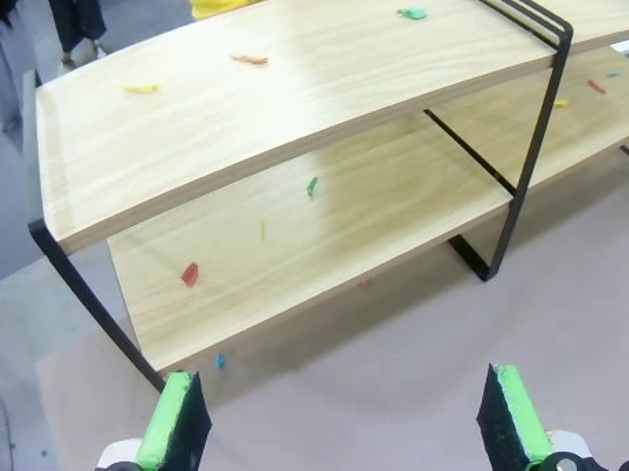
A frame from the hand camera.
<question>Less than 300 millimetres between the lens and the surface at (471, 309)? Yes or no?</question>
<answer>no</answer>
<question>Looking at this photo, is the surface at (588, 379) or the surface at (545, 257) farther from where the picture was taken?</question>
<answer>the surface at (545, 257)</answer>
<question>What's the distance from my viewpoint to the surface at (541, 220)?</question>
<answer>679 millimetres</answer>
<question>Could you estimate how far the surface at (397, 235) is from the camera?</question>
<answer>481 millimetres</answer>
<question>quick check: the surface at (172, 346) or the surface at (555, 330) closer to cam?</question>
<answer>the surface at (172, 346)</answer>
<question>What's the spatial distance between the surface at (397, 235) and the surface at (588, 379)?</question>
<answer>309 millimetres</answer>
